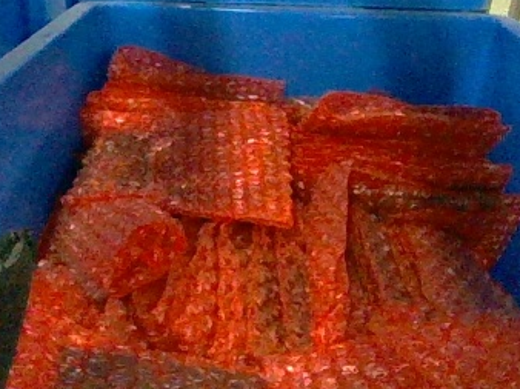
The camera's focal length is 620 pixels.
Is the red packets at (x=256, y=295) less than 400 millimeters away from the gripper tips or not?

Yes

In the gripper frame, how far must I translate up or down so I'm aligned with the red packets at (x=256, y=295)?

Down by 164 millimeters

